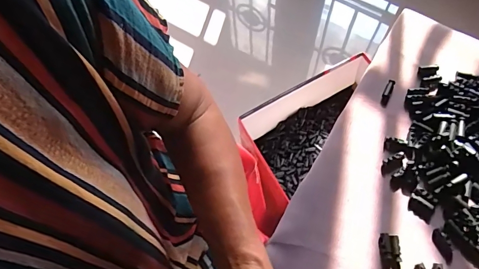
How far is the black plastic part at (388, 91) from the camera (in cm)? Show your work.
Endpoints: (393, 80), (381, 106)
Actual span ≈ 3.5 cm
Span in the image = sqrt((393 - 381)^2 + (106 - 80)^2) = 29 px
Focal length ≈ 370 px
Distance from the camera = focal length * actual span / span in the image = 370 * 3.5 / 29 = 44.7 cm
